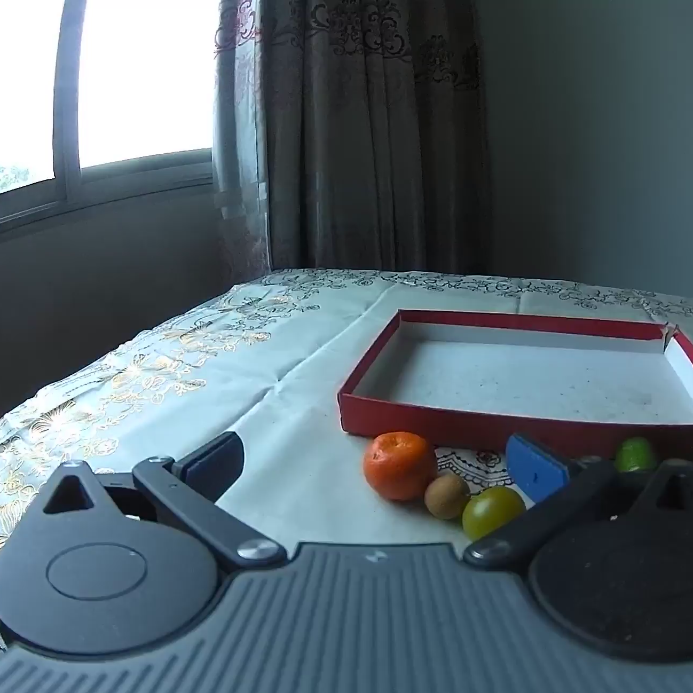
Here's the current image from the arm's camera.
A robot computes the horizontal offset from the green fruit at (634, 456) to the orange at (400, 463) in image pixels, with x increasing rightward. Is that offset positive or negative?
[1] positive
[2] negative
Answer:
2
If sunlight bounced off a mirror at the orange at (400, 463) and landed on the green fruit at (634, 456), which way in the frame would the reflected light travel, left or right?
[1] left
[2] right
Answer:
2
